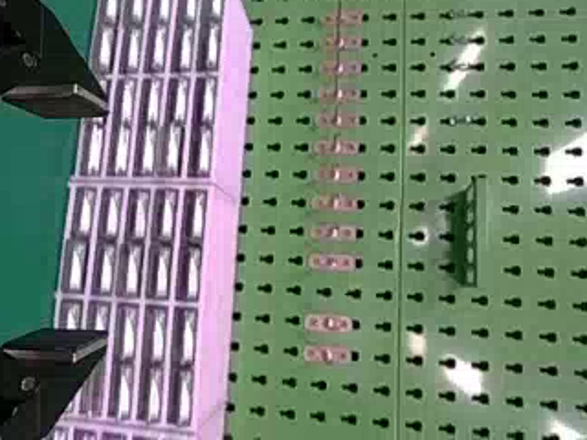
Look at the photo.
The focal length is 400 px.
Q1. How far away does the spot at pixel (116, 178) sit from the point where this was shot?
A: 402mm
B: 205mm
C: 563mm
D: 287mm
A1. C

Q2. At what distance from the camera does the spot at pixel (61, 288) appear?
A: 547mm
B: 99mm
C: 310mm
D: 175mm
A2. A

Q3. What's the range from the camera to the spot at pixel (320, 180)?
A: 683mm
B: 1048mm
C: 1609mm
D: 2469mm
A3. A

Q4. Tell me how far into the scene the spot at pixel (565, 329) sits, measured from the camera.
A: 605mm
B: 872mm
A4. A

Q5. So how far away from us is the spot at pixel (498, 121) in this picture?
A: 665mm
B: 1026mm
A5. A

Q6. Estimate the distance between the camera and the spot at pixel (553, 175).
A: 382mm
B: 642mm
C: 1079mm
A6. B

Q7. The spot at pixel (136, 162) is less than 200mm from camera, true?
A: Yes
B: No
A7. B

